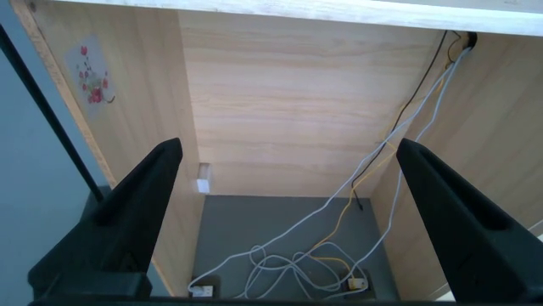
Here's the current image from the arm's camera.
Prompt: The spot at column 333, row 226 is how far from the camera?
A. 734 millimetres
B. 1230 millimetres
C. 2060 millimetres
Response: B

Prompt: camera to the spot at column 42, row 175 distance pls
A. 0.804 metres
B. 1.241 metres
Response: B

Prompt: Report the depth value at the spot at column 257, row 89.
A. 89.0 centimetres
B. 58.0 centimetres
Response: A

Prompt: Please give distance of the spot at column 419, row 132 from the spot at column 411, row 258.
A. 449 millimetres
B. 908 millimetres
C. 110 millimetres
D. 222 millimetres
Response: A

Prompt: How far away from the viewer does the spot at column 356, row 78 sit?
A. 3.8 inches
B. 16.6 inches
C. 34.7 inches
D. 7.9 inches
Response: C

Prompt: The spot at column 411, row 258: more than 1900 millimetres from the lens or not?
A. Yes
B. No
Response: B

